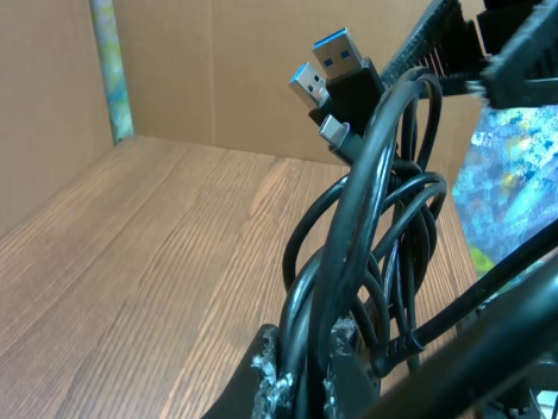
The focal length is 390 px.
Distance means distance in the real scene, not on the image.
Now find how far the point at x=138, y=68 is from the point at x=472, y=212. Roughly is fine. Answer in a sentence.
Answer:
A straight line from the point at x=472, y=212 to the point at x=138, y=68 would be 0.89 metres long.
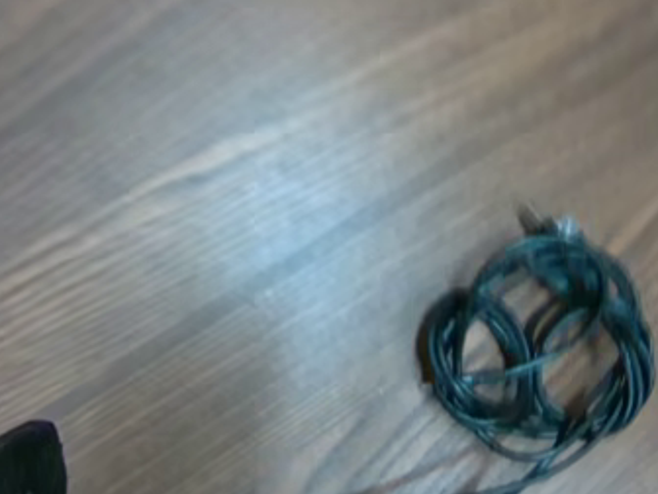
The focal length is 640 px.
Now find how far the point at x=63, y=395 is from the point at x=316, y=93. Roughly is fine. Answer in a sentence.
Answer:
A straight line from the point at x=316, y=93 to the point at x=63, y=395 would be 0.21 metres long.
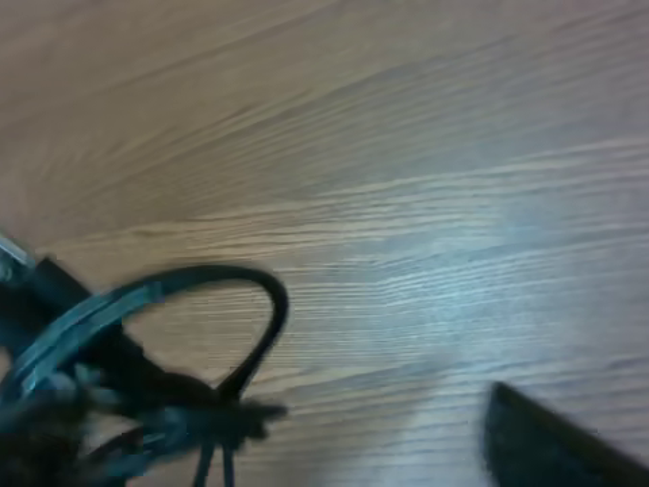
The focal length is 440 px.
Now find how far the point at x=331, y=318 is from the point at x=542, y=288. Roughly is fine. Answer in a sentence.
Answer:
A straight line from the point at x=542, y=288 to the point at x=331, y=318 would be 0.17 metres long.
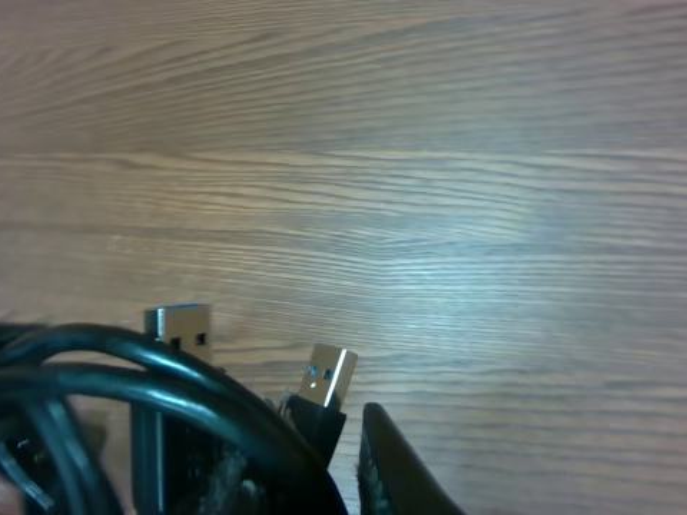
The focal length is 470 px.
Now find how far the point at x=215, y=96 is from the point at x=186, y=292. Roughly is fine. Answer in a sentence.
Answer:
A straight line from the point at x=186, y=292 to the point at x=215, y=96 would be 0.19 metres long.
